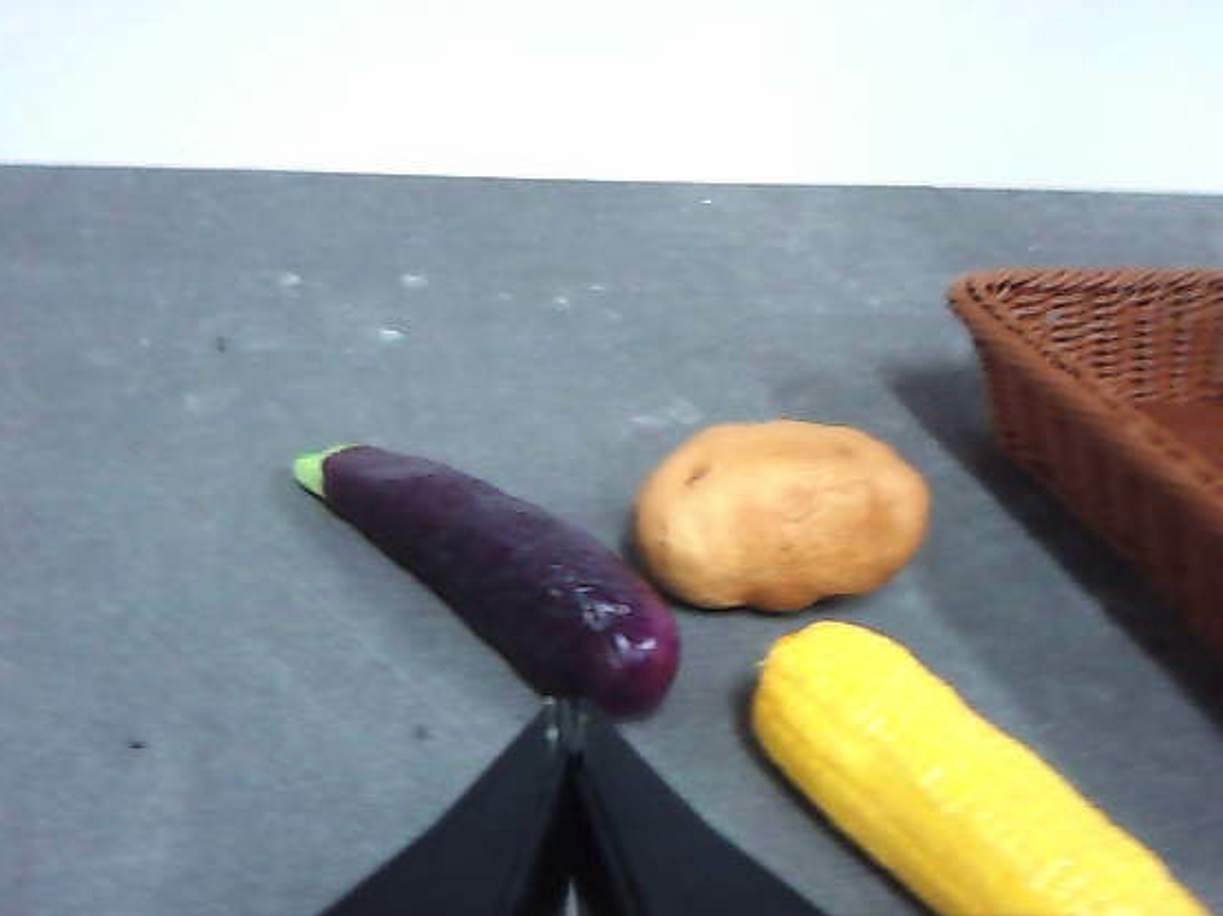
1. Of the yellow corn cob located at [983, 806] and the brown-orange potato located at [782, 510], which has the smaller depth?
Looks like the yellow corn cob.
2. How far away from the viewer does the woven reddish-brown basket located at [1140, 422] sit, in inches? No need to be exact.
I'd estimate 13 in.
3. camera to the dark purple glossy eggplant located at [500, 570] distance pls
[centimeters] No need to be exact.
That's 29 cm.
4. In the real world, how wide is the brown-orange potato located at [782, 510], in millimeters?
About 62 mm.
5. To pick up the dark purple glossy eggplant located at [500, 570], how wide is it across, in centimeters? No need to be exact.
Roughly 4 cm.
